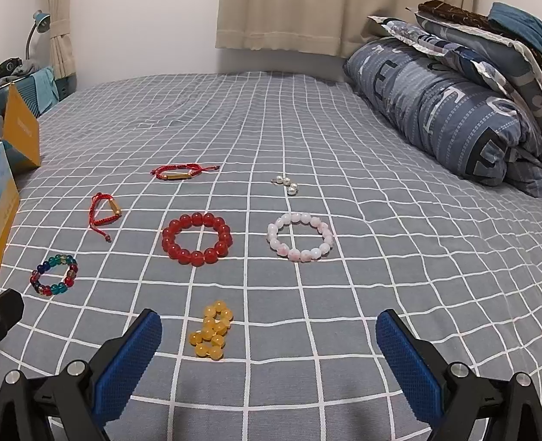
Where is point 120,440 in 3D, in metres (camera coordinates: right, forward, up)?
(-0.097, 0.104, -0.138)

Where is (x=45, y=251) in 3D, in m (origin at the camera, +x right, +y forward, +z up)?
(-0.274, 0.235, -0.032)

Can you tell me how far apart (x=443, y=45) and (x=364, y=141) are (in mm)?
378

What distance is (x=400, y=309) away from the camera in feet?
0.711

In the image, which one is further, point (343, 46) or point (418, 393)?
point (343, 46)

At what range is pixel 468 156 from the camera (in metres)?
0.446

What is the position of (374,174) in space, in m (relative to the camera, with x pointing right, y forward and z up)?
(0.179, 0.432, 0.081)

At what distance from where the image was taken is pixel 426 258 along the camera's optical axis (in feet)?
0.884

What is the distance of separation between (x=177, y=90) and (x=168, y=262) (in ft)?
3.076

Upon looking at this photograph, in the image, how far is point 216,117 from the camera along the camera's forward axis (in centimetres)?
70.1

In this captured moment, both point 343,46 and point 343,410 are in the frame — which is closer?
point 343,410

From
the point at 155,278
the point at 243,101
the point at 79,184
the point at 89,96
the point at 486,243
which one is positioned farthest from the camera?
the point at 89,96

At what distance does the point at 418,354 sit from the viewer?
72 mm

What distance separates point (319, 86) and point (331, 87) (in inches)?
2.18

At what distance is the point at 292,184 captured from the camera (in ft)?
1.203

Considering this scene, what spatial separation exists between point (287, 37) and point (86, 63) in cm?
105.8

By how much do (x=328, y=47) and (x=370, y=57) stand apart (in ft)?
0.598

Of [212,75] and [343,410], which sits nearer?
[343,410]

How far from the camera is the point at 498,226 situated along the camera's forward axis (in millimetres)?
323

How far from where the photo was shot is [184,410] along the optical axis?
0.132 meters

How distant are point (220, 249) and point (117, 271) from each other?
0.108m

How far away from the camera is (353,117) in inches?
32.02

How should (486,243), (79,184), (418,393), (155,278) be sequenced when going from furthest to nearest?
(79,184), (486,243), (155,278), (418,393)
